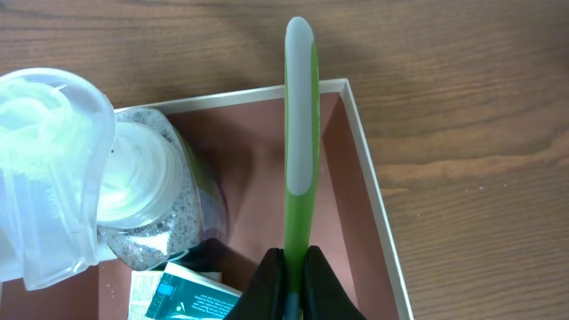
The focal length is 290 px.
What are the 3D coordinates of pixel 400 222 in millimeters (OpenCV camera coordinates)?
(91, 49, 231)

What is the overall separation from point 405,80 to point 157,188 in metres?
0.240

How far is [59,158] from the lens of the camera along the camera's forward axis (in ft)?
0.233

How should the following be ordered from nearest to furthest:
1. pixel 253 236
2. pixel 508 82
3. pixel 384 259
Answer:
pixel 384 259
pixel 253 236
pixel 508 82

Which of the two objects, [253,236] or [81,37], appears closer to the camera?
[253,236]

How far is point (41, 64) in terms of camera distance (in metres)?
0.258

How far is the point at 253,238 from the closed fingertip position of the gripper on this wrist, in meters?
0.130

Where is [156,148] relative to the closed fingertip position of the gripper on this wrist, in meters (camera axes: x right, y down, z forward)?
(-0.050, -0.038, 0.017)

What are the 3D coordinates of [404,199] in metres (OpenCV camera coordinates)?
(0.096, 0.032, 0.236)

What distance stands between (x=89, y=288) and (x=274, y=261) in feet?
0.623

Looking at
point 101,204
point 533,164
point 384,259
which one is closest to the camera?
point 101,204

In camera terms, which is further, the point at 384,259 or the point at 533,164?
the point at 533,164

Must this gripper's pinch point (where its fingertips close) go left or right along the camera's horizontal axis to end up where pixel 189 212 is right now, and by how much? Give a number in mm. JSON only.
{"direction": "left", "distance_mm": 43}

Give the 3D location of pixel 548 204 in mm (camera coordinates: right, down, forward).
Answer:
(219, 36, 239)

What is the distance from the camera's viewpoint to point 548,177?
24.5 centimetres

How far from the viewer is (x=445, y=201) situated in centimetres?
23.7

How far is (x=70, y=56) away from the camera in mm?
262

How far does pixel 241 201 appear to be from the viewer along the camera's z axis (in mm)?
228

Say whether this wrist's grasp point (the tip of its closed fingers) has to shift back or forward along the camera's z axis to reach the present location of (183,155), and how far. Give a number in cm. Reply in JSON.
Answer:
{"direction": "forward", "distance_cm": 3.9}

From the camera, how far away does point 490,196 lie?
9.41 inches

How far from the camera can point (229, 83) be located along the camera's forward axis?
0.852ft

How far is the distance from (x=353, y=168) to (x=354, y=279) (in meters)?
0.094

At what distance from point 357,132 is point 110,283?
0.203 metres

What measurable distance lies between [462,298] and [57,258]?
0.827 ft

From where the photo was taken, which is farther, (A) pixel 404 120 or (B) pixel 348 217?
(A) pixel 404 120

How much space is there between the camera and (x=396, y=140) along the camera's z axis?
0.250 m

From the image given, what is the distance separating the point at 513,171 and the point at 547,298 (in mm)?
100
